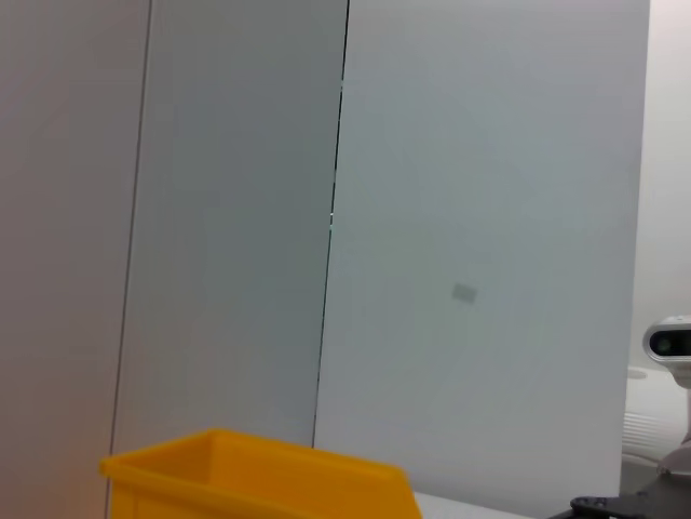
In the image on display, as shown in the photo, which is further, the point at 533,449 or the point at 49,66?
the point at 533,449

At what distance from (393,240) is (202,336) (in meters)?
0.337

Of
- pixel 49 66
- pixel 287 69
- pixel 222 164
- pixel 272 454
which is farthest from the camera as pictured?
pixel 287 69

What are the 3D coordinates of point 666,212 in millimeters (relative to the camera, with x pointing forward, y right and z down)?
(2797, 1382, -211)

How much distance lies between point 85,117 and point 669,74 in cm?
273.4

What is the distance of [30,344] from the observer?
49.0cm

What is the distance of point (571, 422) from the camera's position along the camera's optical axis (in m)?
0.824

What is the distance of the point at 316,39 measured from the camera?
2.889 feet

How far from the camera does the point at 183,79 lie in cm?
63.6

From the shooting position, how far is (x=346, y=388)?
3.026ft

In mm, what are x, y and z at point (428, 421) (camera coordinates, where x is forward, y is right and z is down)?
(882, 120, 212)

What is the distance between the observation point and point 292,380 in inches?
33.94

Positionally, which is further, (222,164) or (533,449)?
(533,449)

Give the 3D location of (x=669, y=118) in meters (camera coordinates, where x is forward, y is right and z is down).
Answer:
(2.745, 1.370, -0.596)

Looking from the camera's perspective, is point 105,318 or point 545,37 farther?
point 545,37

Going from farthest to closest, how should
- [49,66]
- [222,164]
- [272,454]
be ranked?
1. [222,164]
2. [272,454]
3. [49,66]

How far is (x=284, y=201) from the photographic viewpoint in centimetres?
82.1

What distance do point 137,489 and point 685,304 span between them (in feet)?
9.160

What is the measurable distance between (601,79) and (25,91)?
2.216 feet

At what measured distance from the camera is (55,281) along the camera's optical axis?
0.508m

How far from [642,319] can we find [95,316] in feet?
8.914

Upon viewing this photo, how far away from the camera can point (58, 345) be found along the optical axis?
0.514 m

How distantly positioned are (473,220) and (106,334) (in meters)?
0.510
